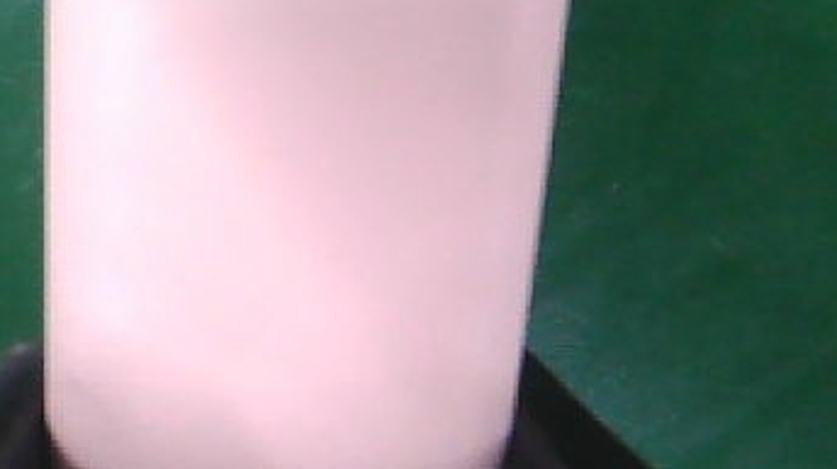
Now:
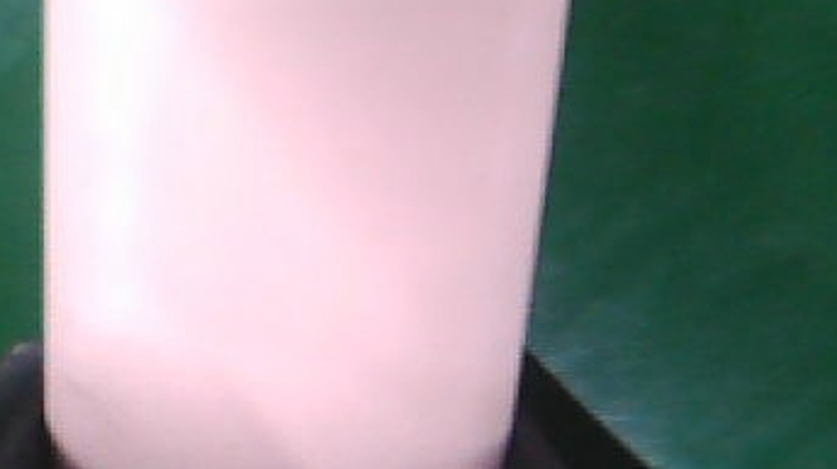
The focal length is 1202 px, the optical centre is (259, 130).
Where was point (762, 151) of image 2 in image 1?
[710, 155]
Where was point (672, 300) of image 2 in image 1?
[620, 299]
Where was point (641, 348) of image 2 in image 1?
[588, 347]
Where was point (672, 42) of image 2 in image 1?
[626, 46]
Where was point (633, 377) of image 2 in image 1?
[580, 375]
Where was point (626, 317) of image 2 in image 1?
[574, 315]
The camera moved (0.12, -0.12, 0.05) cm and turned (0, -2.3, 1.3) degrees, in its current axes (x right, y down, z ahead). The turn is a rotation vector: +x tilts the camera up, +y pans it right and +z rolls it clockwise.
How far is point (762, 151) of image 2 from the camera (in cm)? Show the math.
Same point in image 1: (710, 155)
Lens distortion: small
Corrected for the turn = (710, 155) rotated by (0, 2.3, -1.3) degrees = (766, 144)
Shift in y = 144 - 151 = -7 px, too small to triangulate
Depth by eye ~ 21.8 cm
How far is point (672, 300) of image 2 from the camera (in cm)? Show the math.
Same point in image 1: (620, 299)
Lens distortion: small
Corrected for the turn = (620, 299) rotated by (0, 2.3, -1.3) degrees = (677, 292)
Shift in y = 292 - 300 = -8 px, too small to triangulate
Depth by eye ~ 22.8 cm
